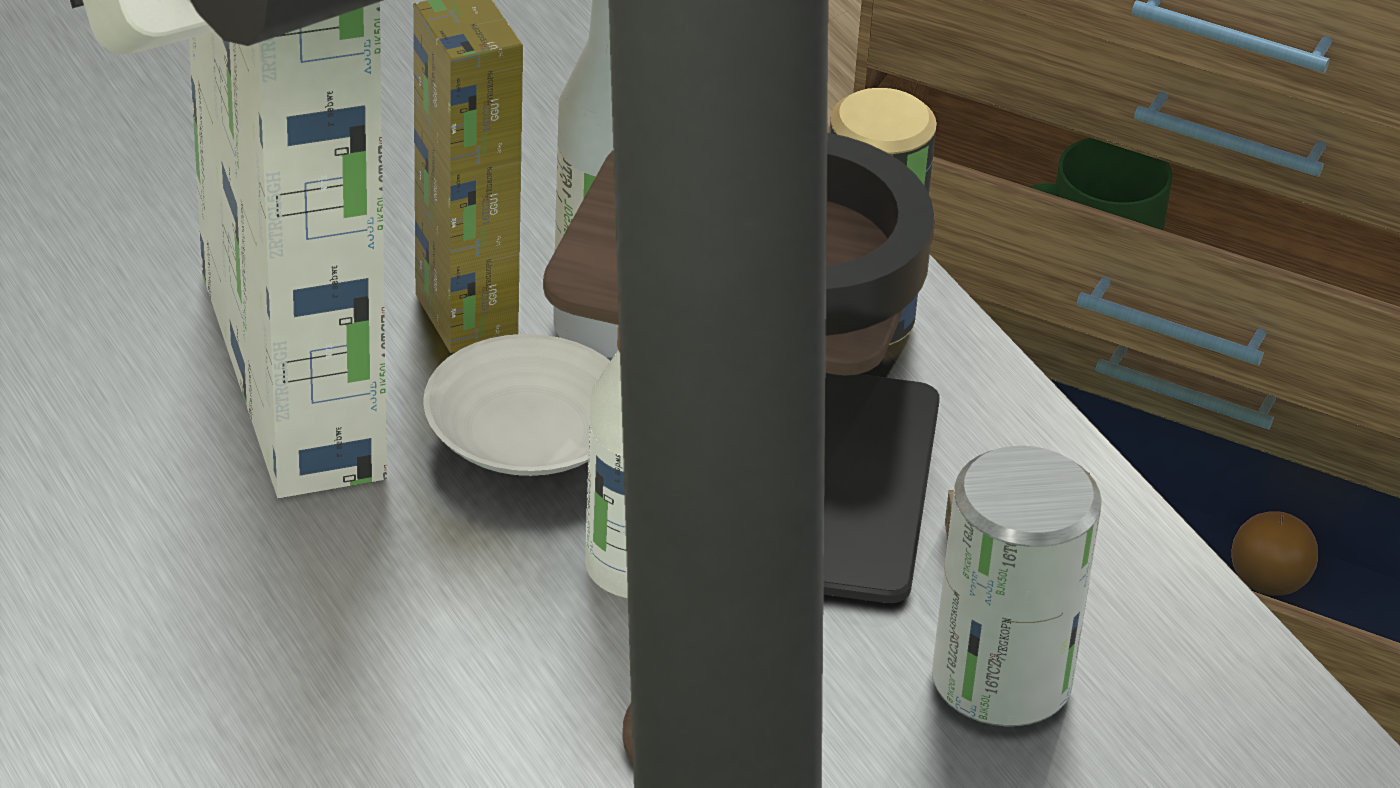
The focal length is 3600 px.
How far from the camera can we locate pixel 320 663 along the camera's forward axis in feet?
5.497

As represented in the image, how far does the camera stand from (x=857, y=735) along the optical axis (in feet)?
5.433

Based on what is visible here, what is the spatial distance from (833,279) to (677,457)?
0.261 metres

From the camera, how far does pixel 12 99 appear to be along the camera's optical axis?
6.558 ft

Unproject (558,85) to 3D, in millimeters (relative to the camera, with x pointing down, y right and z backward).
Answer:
(-174, -80, -2033)

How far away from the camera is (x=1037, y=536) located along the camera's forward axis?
158.6cm

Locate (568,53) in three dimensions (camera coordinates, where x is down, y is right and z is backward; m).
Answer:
(-0.195, -0.075, -2.057)

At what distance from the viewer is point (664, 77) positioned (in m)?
1.083

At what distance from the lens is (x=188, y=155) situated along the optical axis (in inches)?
77.45

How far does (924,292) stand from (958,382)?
7.4cm

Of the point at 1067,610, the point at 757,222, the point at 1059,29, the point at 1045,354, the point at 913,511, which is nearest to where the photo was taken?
the point at 757,222

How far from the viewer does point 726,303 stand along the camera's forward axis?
112.6 cm

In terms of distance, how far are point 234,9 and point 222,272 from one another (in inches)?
23.15

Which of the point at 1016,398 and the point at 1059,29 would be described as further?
the point at 1059,29

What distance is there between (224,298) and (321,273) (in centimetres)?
15.9

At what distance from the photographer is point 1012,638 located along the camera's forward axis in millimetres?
1623

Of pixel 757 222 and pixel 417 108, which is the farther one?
pixel 417 108

